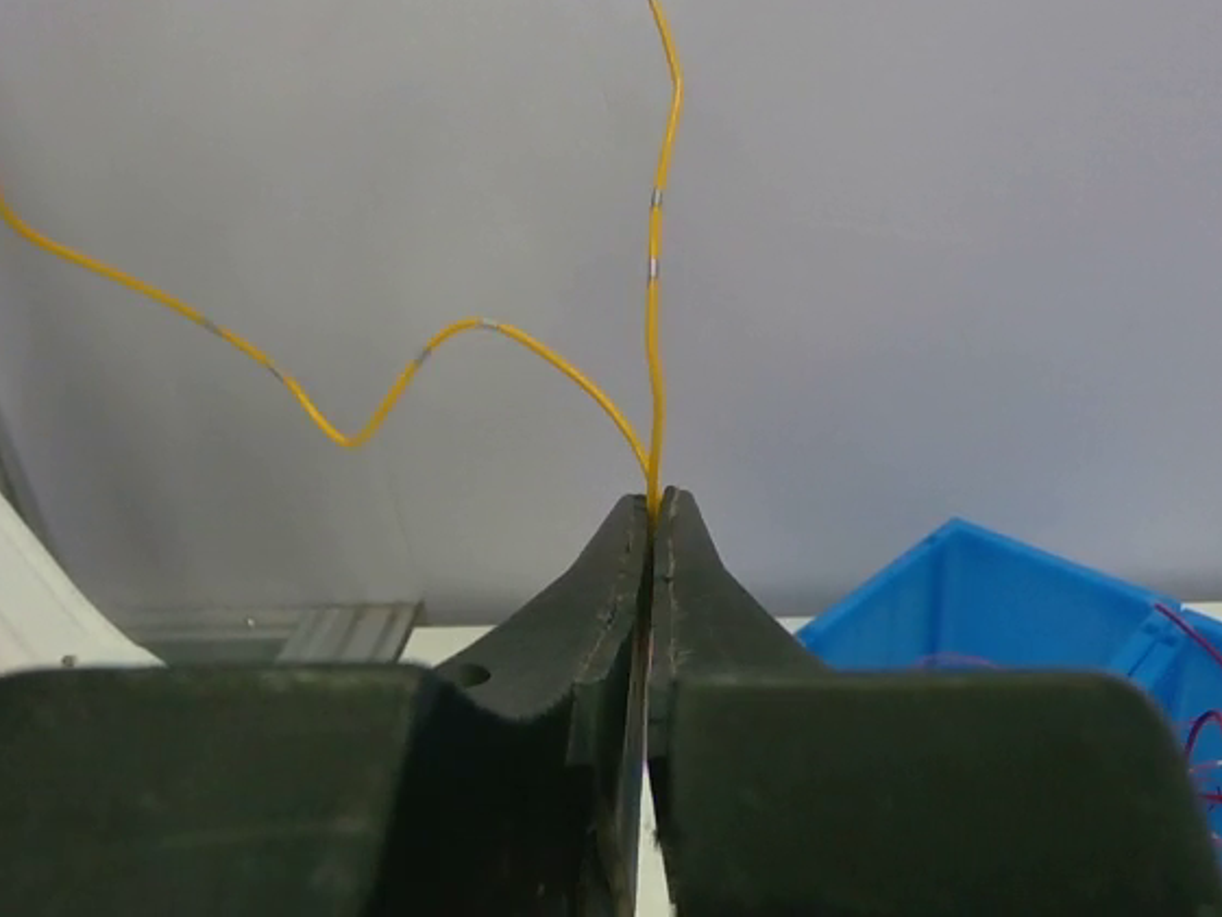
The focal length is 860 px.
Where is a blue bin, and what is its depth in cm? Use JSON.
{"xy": [972, 600], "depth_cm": 58.8}
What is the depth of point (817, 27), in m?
0.531
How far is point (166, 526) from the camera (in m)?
0.680
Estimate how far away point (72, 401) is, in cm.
63.6
